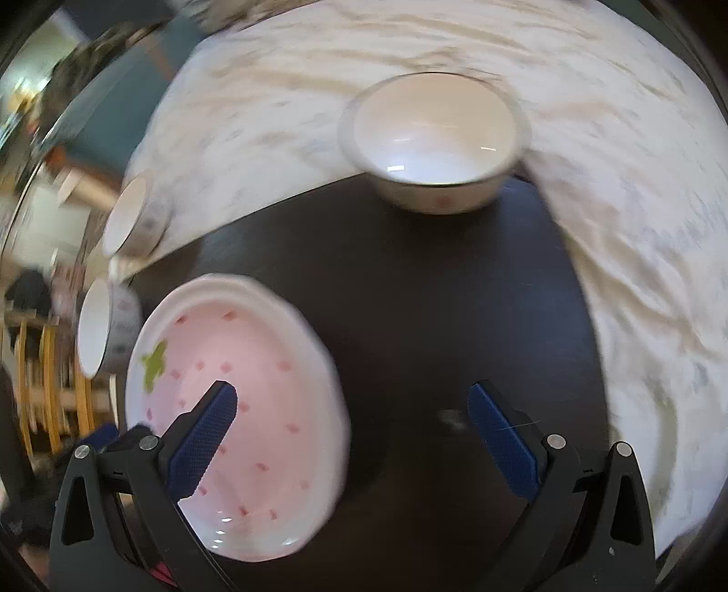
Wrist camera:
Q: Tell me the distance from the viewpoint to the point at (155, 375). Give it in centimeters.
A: ~19.3 cm
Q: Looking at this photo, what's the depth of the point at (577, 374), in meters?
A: ~0.134 m
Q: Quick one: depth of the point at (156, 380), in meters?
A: ~0.192 m
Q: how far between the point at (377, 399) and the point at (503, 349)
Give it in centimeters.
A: ~8.6 cm
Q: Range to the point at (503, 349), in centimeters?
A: ~15.4 cm
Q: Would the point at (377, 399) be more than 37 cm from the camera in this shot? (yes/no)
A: no
